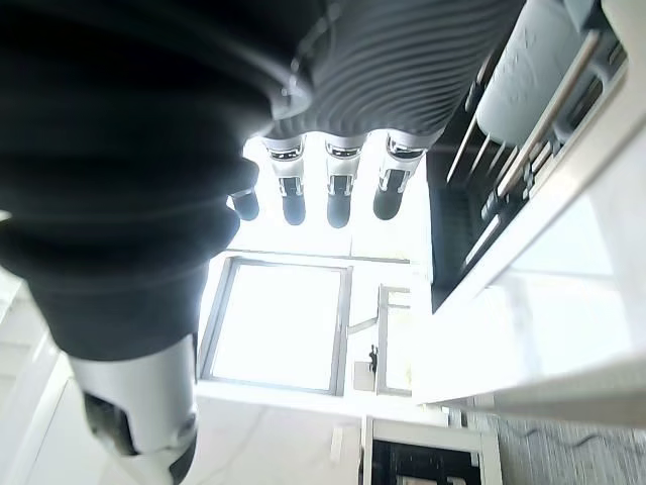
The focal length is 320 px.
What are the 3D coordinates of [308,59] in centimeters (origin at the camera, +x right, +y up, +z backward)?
(0.0, 4.0, -6.2)

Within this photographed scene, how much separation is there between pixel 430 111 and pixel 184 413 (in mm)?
97

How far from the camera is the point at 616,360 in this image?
143 mm

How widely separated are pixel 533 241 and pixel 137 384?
24.4 cm

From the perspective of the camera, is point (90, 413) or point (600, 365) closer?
point (90, 413)

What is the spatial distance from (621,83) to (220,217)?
193 mm

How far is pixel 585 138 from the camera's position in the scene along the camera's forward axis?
0.17 meters

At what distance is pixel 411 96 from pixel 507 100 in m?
0.28

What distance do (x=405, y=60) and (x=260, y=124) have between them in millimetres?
35

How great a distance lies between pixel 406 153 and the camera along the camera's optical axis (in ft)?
0.43

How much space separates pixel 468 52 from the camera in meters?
0.07

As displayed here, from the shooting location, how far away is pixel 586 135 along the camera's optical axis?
0.539ft

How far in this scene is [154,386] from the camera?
0.06 meters

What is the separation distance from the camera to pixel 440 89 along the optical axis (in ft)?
0.26

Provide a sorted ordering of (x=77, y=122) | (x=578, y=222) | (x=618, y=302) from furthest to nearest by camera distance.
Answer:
(x=578, y=222), (x=618, y=302), (x=77, y=122)

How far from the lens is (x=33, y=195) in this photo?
0.04 m

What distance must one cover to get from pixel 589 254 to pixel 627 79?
3.20 inches

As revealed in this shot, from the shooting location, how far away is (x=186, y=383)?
0.07m

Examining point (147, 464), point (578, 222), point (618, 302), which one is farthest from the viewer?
point (578, 222)

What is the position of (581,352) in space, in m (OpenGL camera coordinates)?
(0.143, -0.048, -0.165)

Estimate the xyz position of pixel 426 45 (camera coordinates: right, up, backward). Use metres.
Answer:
(0.025, 0.045, -0.066)

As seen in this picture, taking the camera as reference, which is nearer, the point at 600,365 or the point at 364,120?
the point at 364,120
